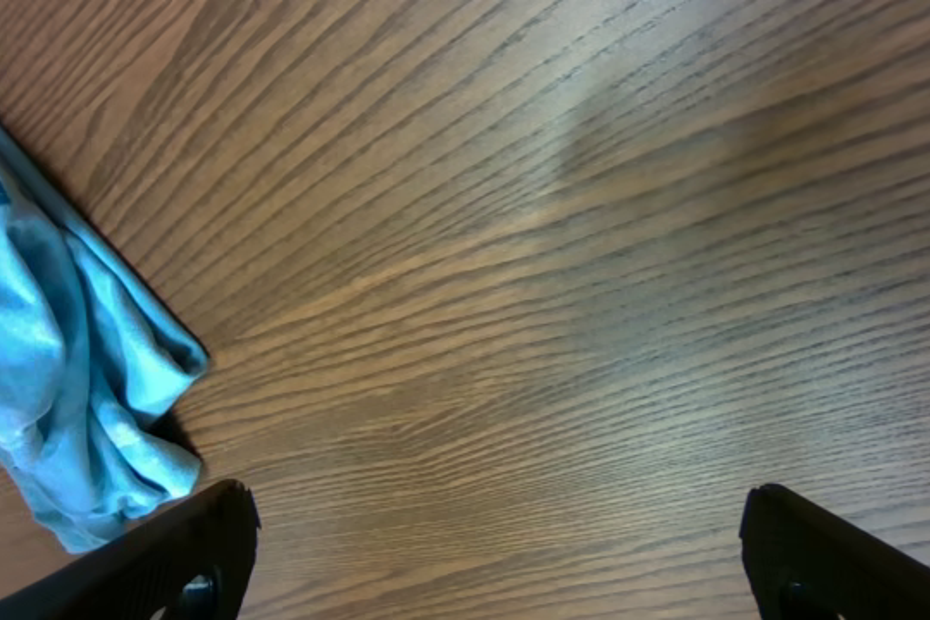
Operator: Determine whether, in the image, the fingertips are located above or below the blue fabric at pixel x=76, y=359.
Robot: Below.
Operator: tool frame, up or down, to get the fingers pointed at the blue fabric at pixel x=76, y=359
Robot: Down.
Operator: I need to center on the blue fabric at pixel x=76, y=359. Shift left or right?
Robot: Left.
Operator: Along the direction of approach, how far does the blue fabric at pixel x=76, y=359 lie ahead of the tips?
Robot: About 6.8 inches.
